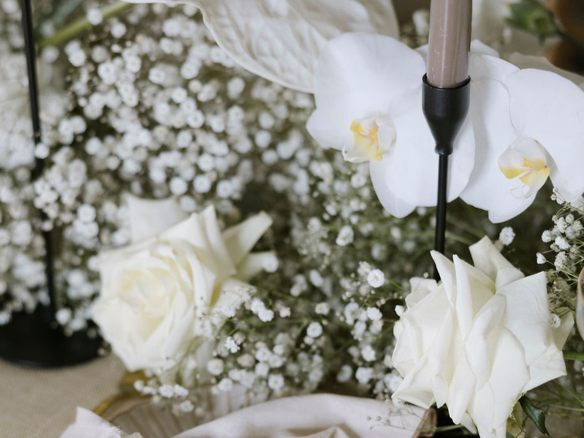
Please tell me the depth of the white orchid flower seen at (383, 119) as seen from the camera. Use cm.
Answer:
75.4 cm.
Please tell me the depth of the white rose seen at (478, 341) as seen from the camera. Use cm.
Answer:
67.8 cm.
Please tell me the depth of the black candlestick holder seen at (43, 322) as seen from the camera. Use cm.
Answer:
99.4 cm.
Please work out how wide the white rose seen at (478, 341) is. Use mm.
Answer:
93 mm.
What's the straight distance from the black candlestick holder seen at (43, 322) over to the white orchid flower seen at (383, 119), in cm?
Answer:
35.4 cm.
